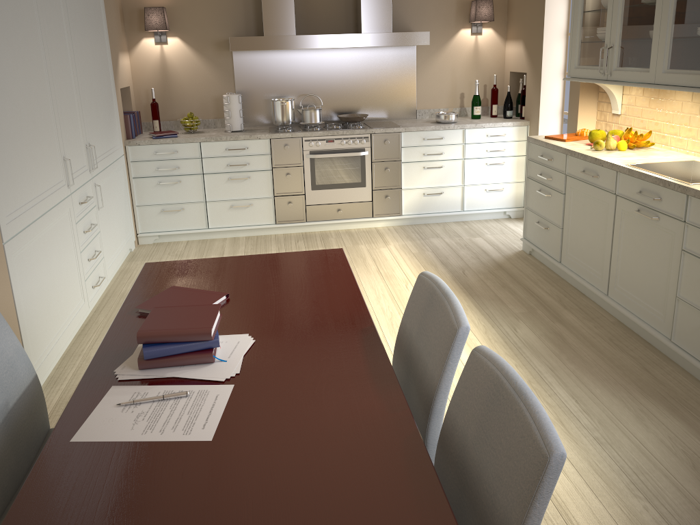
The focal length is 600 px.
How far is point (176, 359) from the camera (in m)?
1.55
